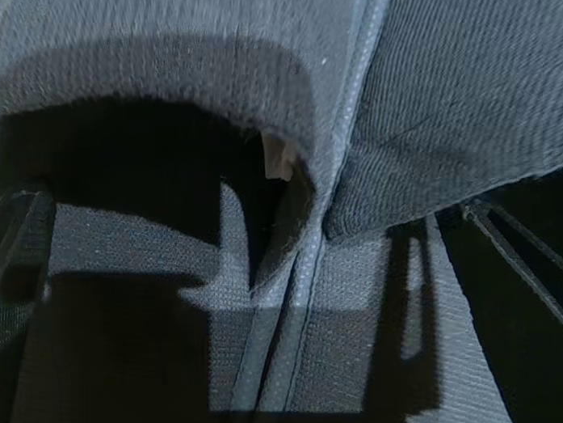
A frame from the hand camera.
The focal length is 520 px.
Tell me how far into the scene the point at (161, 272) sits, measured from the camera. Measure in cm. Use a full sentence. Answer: Seen from the camera, the point at (161, 272) lies at a depth of 9.0 centimeters.
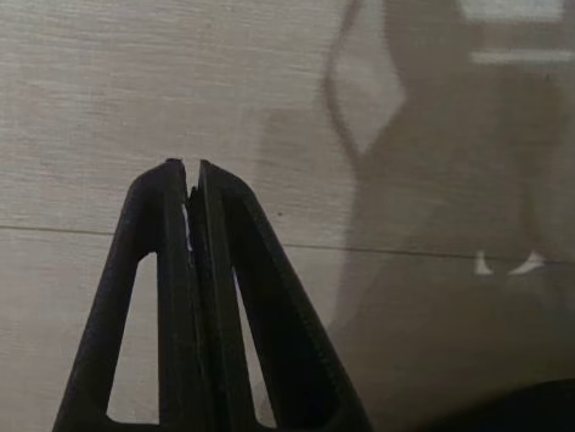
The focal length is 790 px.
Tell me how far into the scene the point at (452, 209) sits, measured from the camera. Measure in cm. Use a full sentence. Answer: Seen from the camera, the point at (452, 209) lies at a depth of 49.0 centimeters.
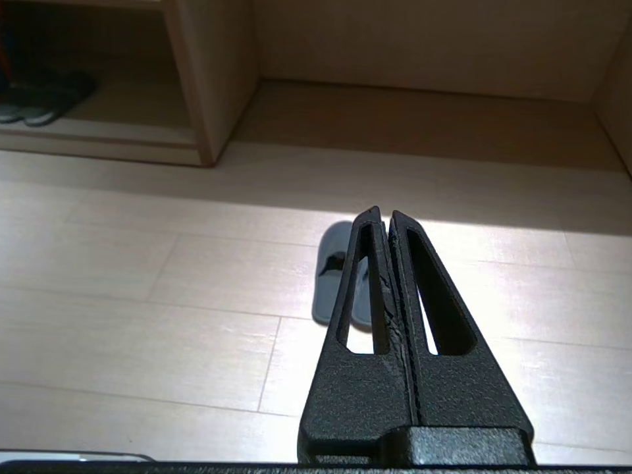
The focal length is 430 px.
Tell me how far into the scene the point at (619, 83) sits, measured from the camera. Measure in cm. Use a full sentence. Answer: Seen from the camera, the point at (619, 83) lies at a depth of 121.0 centimeters.
